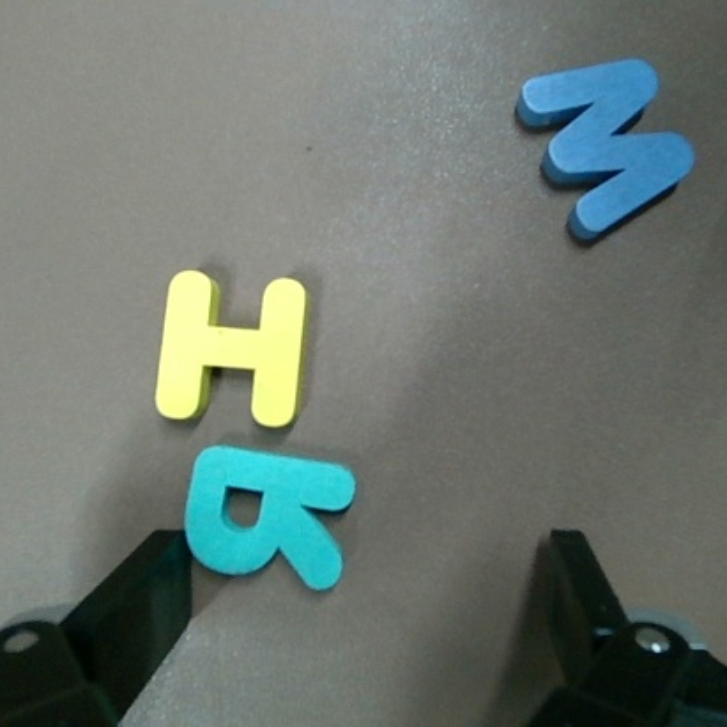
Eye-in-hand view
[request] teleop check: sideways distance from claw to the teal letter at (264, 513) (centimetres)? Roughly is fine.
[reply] 2cm to the left
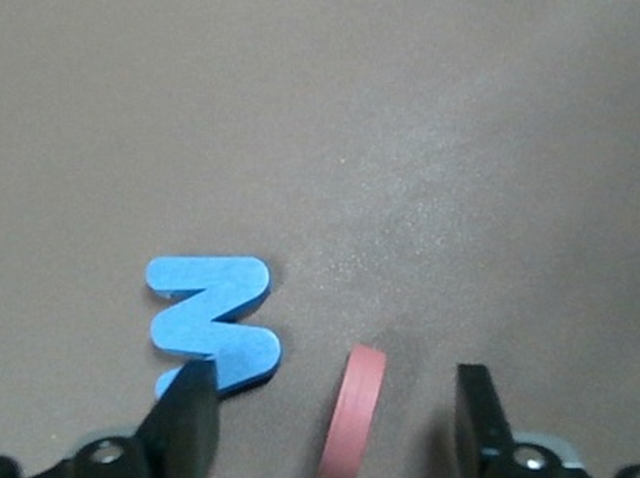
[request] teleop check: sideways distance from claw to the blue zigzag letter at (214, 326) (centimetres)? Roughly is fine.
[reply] 3cm to the left
